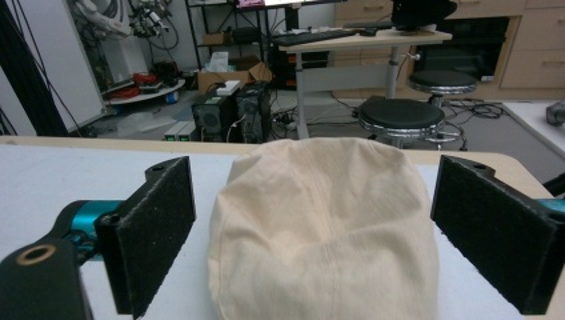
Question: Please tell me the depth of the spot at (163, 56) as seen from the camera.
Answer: 3.14 m

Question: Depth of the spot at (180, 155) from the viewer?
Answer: 0.45 m

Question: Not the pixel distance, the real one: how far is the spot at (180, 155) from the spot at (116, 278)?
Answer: 0.41 m

